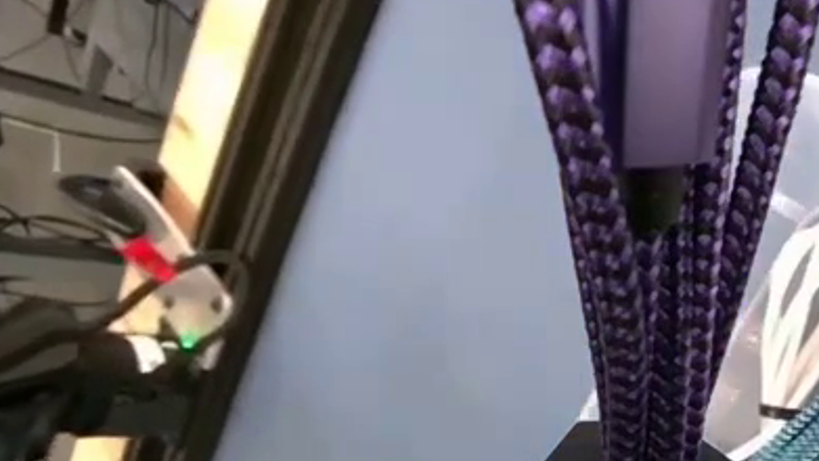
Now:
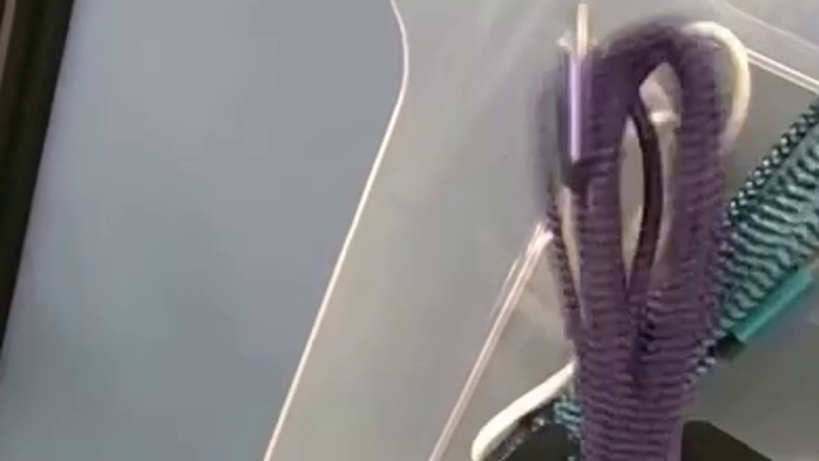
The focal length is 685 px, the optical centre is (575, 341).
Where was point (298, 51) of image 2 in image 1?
[529, 183]
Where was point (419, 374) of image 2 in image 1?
hidden
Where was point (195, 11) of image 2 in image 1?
[441, 147]
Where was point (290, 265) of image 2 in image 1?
[510, 345]
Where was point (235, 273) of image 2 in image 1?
[460, 348]
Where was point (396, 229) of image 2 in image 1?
hidden
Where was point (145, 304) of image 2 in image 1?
[375, 369]
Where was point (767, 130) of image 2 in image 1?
out of view
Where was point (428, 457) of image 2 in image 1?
out of view
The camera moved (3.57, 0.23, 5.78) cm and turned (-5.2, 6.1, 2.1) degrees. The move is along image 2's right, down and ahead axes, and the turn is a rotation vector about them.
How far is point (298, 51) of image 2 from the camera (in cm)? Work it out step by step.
Match in image 1: (529, 183)
Lens distortion: small
With the camera's turn undone = (529, 183) rotated by (5.2, -6.1, -2.1) degrees = (446, 116)
Parallax in x = 446 - 298 = 148 px
Pixels from centre = 446 - 575 = -129 px
Depth = (focal length × move right - pixels from centre × move ahead) / parallax = (685 × 3.57 - (-129) × 5.78) / 148 = (2445.45 - (-745.62)) / 148 = 3191.07 / 148 = 21.6 cm
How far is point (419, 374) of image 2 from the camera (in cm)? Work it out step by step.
Match in image 1: hidden, so can't triangulate
Depth ≈ 19.7 cm
